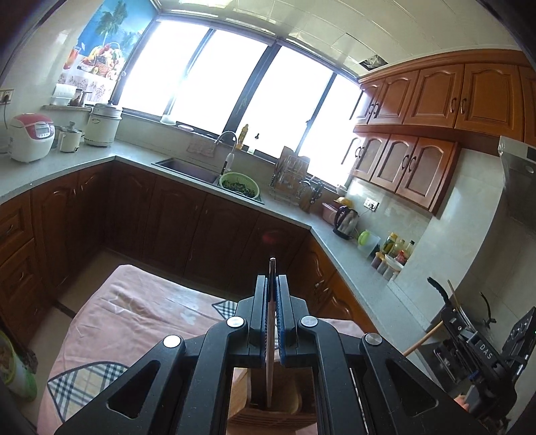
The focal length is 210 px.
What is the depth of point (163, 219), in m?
1.260
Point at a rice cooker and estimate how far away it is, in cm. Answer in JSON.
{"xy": [105, 116], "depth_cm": 96.1}
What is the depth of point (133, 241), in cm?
128.4
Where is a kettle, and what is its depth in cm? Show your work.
Location: (345, 222)
Opposite edges: (334, 218), (356, 226)
Size in pixels = √((356 − 334)² + (226 − 218)²) = 23 px
True size ≈ 18.1 cm
Distance = focal length × true size / size in pixels = 210 × 18.1 / 23 = 165.3 cm
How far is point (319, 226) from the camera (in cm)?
148.0
